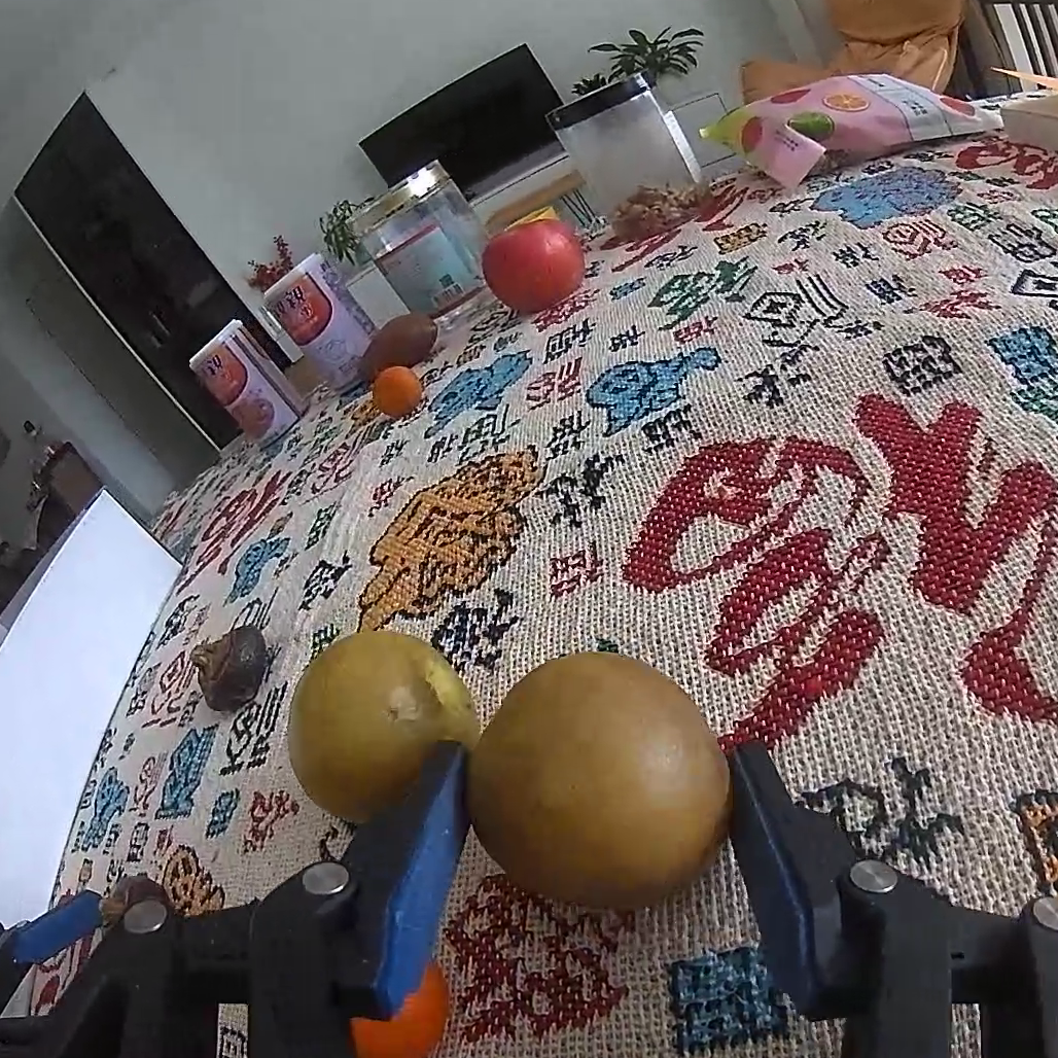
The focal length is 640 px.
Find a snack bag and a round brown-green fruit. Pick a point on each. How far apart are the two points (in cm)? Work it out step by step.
Snack bag: pixel (851, 115), depth ≈ 30.5 cm
Round brown-green fruit: pixel (599, 775), depth ≈ 9.7 cm
Offset in the image plane ≈ 38.4 cm
Depth offset = 30.5 - 9.7 = 20.8 cm
Distance = sqrt(offset in the image plane^2 + depth offset^2) = sqrt(38.4^2 + 20.8^2) = 43.7 cm
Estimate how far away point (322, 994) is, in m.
0.055
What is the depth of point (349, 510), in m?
0.314
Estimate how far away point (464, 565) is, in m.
0.228
